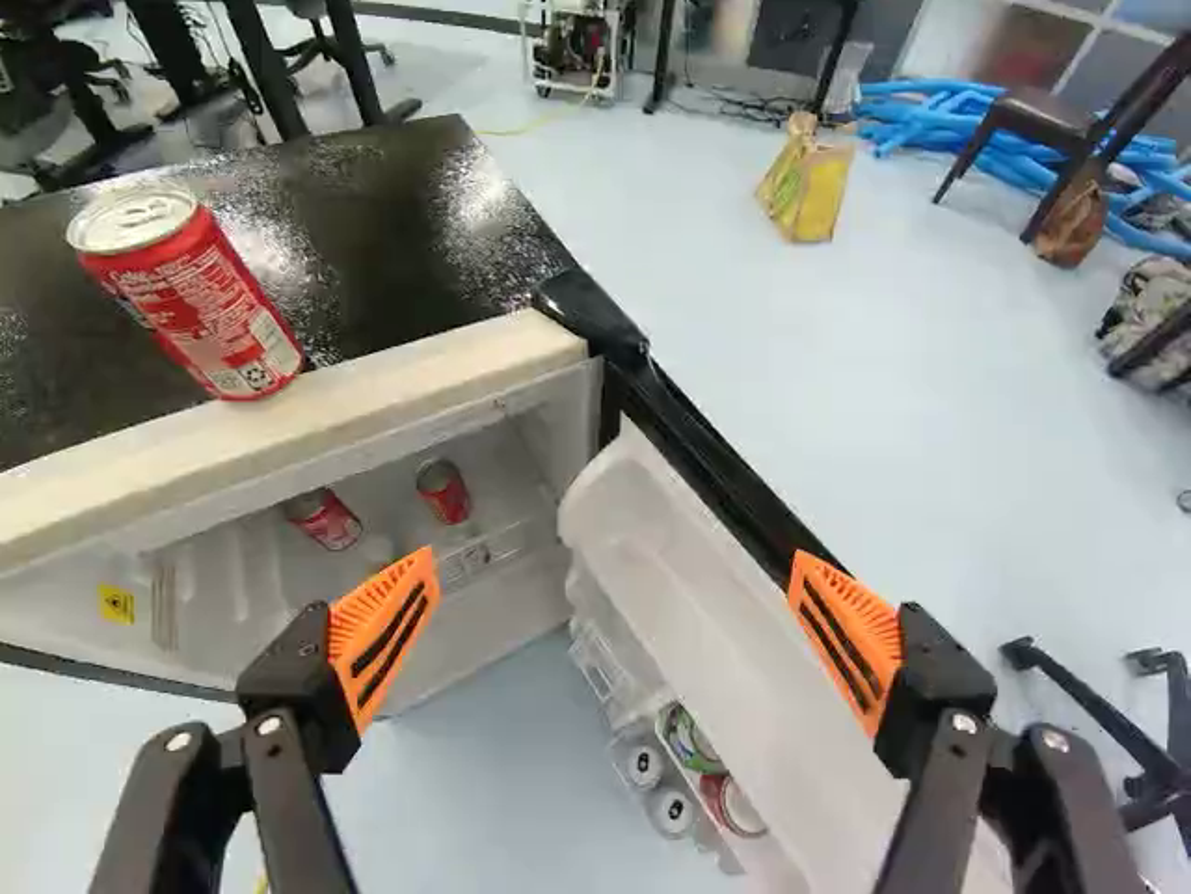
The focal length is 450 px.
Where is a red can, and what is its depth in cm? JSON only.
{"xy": [196, 297], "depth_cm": 21.1}
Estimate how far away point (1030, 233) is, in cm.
200.3
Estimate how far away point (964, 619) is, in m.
1.068
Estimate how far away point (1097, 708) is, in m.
0.846
